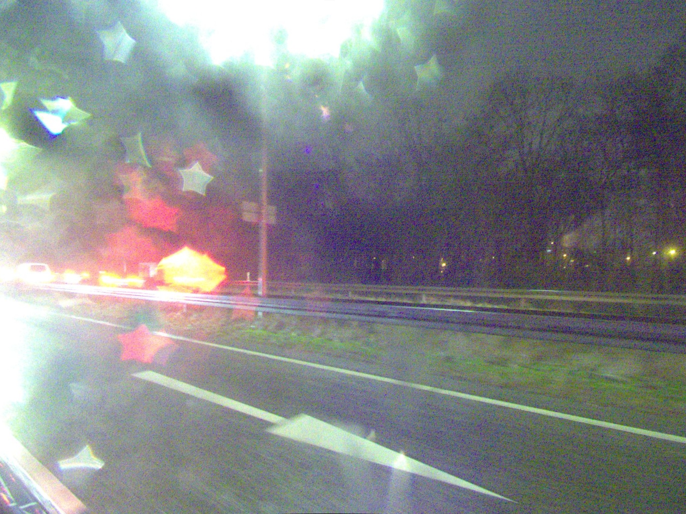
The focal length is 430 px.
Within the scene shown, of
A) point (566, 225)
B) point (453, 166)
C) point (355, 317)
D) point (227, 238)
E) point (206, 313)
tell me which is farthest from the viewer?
point (227, 238)

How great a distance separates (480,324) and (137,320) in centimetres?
896

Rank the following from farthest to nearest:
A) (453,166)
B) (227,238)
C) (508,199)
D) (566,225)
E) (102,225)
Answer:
1. (227,238)
2. (102,225)
3. (453,166)
4. (508,199)
5. (566,225)

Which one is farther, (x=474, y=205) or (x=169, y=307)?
(x=474, y=205)

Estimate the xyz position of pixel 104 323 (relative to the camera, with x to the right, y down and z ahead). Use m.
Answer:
(-5.97, 1.62, 10.58)

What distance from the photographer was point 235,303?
973 cm

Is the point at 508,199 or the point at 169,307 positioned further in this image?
the point at 508,199

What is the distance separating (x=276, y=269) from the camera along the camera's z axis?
1439 inches

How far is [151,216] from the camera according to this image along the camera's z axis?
40885 millimetres

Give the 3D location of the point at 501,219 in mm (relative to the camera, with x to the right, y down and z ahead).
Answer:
(7810, -1775, 21270)

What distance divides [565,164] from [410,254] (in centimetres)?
3376

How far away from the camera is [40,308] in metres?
15.2

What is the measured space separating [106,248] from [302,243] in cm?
2258

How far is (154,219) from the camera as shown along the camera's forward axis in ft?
126

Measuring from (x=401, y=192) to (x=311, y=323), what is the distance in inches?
1093

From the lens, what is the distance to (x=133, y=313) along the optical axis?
40.0ft

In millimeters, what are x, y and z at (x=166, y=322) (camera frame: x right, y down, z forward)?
(-4303, 1556, 10321)

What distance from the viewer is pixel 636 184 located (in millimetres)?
36987

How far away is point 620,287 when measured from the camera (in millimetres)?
16725

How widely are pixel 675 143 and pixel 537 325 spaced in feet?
84.9

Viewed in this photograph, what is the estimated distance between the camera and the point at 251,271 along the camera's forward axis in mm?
31714

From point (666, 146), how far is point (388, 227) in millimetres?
19217
